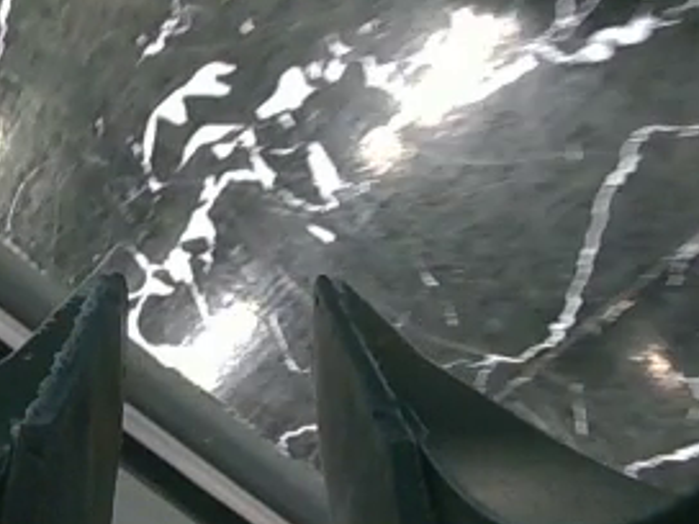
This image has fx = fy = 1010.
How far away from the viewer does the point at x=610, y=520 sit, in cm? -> approx. 6.6 cm
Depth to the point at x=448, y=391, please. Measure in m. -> approx. 0.100 m
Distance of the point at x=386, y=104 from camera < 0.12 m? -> no
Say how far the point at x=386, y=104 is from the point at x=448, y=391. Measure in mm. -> approx. 127 mm
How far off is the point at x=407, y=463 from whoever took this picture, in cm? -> approx. 8.5 cm
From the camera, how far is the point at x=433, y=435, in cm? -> approx. 8.9 cm
